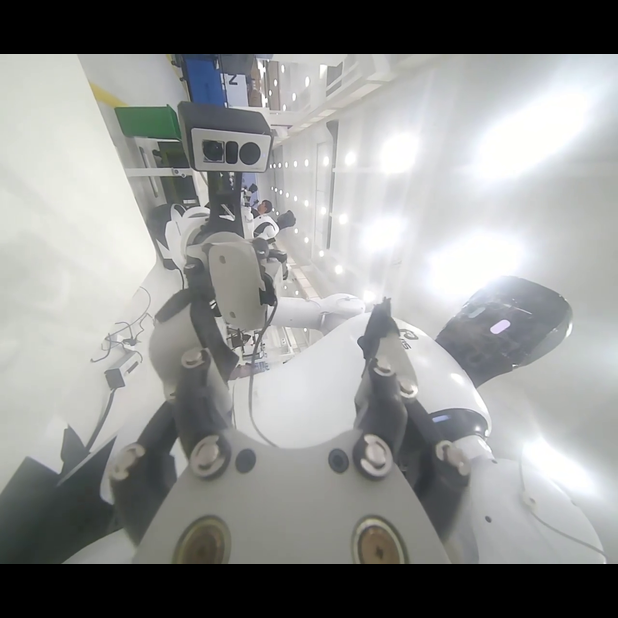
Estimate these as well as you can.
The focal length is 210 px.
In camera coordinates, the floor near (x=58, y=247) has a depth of 345 millimetres.
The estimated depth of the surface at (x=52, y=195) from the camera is 350 millimetres.
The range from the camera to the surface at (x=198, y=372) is 81 millimetres.
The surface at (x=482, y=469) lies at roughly 290 millimetres from the camera.
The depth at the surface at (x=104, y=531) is 314 millimetres.
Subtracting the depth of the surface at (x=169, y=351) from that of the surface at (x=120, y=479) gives -27 millimetres.
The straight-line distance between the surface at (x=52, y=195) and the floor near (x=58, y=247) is 86 millimetres.
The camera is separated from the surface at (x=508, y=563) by 224 millimetres.
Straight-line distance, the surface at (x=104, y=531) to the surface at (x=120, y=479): 435 millimetres.
